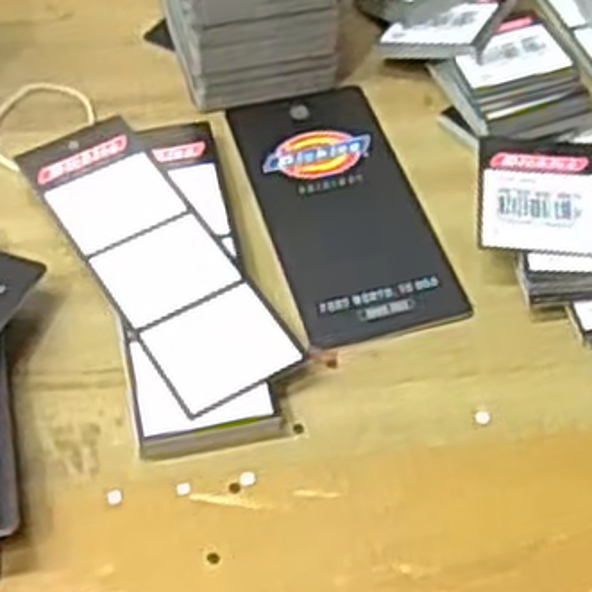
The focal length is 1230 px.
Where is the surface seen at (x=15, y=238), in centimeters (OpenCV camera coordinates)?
(-8.6, -1.8, 38.2)

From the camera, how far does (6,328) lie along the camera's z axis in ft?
1.154

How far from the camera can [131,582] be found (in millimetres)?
307

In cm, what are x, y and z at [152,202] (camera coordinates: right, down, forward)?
(-4.4, -2.9, 37.7)

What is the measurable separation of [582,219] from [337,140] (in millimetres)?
89

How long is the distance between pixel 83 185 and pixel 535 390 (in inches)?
6.00

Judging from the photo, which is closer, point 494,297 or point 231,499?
point 231,499

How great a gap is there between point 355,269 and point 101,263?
75mm

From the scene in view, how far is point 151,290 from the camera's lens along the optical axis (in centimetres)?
35.5

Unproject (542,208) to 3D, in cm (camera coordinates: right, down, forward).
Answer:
(7.4, -2.6, 36.6)

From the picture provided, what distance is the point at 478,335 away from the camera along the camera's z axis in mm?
355

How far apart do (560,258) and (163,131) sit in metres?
0.136

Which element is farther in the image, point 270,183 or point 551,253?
point 270,183

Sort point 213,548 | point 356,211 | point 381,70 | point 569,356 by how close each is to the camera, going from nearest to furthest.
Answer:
point 213,548, point 569,356, point 356,211, point 381,70

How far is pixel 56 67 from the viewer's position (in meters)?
0.436

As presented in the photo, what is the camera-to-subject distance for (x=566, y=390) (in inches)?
13.42

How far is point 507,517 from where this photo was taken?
31.7cm

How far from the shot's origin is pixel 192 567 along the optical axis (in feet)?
1.015

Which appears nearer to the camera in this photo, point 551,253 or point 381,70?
point 551,253

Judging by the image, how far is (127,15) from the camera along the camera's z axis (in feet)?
1.486

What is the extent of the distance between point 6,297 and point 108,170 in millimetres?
61

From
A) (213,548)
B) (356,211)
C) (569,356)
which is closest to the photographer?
(213,548)

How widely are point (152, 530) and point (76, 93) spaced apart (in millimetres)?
173
